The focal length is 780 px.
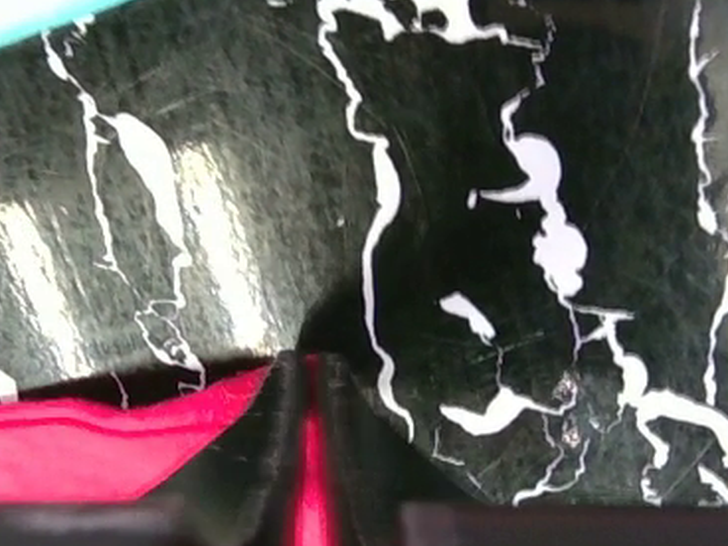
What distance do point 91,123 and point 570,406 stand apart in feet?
0.338

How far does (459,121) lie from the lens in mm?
127

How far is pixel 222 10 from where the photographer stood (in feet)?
0.422

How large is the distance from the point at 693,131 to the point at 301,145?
0.063 m

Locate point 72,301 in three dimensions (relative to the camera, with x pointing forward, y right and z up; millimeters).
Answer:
(160, -61, -6)

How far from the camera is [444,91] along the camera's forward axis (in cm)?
12.6

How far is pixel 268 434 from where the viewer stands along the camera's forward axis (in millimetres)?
103

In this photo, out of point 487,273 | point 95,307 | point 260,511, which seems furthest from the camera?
point 95,307

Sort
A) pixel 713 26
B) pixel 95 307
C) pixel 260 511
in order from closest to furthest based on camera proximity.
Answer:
pixel 260 511 < pixel 713 26 < pixel 95 307

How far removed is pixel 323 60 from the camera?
12.8 cm

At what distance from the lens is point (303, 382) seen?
0.442ft

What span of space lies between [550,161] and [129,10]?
0.076 meters

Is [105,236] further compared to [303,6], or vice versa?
[105,236]

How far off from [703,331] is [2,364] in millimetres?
145

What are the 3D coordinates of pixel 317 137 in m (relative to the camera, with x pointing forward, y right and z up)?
(0.134, -0.008, 0.023)

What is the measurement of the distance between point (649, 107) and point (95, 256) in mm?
106

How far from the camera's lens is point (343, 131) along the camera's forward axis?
133mm

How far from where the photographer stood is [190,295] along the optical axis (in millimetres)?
153

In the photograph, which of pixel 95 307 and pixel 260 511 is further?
pixel 95 307

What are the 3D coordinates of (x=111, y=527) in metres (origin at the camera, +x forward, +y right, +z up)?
(0.037, -0.012, -0.013)

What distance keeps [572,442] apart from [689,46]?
0.072 metres

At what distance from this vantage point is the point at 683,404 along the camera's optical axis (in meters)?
0.139
